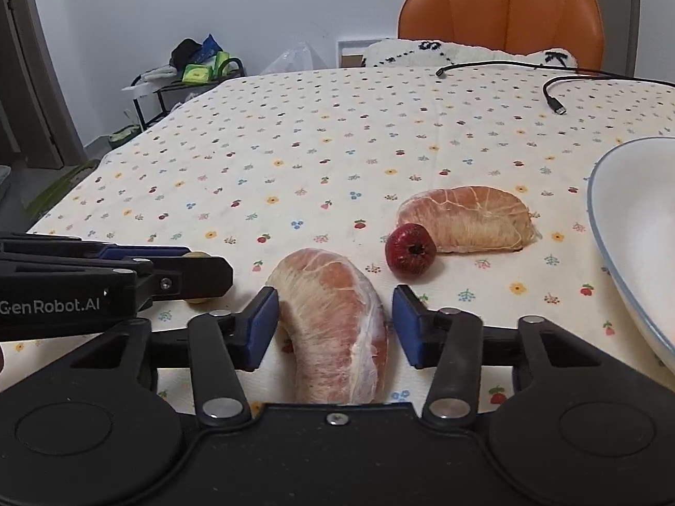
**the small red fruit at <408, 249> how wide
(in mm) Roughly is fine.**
24mm

